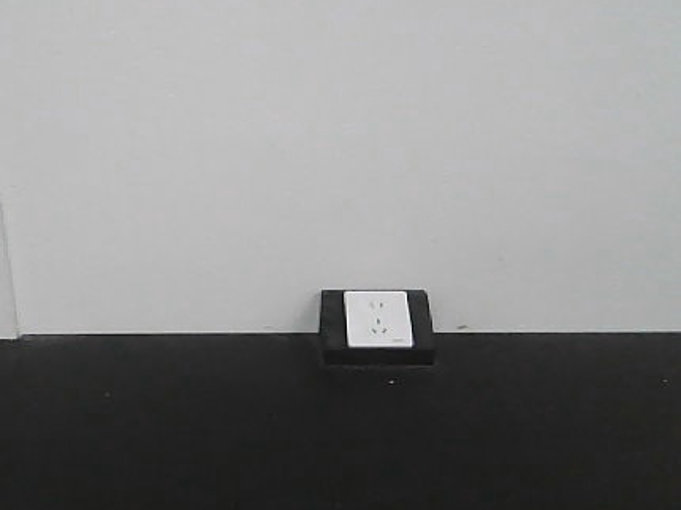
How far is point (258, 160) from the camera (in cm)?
100.2
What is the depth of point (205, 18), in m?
0.93
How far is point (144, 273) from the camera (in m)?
1.07
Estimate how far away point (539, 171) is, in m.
1.02
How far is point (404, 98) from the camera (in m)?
0.97
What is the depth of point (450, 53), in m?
0.95
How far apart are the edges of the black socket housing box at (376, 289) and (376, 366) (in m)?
0.11
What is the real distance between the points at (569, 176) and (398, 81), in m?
0.27
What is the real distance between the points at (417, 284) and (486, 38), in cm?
32.6
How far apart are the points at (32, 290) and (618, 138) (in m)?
0.80
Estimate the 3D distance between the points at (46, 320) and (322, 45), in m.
0.53
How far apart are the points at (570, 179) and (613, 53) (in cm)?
16.3
